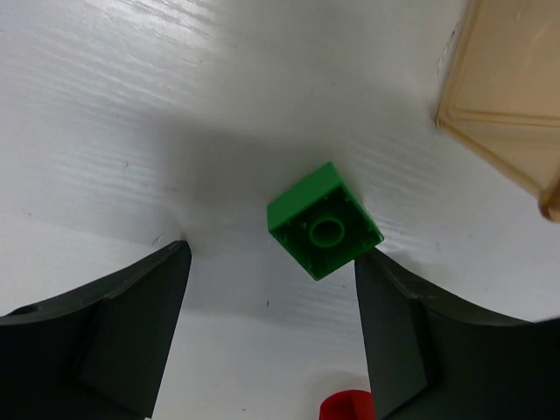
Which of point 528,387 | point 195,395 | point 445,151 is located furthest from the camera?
point 195,395

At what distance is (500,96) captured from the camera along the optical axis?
127 mm

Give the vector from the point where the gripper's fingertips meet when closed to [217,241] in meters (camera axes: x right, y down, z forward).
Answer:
(-0.021, -0.004, 0.001)

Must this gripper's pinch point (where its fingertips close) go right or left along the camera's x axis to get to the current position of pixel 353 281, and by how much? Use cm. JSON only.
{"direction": "right", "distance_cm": 4.2}

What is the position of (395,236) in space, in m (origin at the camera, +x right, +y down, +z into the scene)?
(0.053, 0.011, 0.156)

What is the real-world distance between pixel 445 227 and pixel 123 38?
147 millimetres

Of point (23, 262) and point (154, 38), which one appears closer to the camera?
point (154, 38)

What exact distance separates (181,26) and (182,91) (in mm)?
20

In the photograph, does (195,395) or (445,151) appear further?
(195,395)

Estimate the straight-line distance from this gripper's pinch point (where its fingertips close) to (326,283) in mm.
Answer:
38

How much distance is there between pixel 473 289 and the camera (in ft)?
0.576

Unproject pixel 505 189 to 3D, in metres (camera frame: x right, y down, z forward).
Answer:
(0.098, -0.010, 0.147)

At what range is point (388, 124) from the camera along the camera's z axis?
13.0 cm

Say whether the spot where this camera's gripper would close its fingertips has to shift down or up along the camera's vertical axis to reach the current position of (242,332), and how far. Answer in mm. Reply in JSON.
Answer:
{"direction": "down", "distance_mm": 46}

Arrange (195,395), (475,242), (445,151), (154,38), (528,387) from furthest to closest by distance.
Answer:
1. (195,395)
2. (475,242)
3. (445,151)
4. (154,38)
5. (528,387)

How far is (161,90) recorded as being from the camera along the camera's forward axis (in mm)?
118

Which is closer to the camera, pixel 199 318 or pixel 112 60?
pixel 112 60

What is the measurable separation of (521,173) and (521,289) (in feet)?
0.232

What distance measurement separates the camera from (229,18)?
109mm

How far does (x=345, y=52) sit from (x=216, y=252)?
95 mm

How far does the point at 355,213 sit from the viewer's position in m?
0.124

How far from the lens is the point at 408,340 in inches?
3.12

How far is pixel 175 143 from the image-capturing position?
0.128 meters

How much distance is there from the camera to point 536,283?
177 mm

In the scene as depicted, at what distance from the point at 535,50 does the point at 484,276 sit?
0.343 ft

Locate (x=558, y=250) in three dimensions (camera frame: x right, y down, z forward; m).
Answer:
(0.137, 0.018, 0.167)

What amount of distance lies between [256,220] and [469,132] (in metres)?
0.091
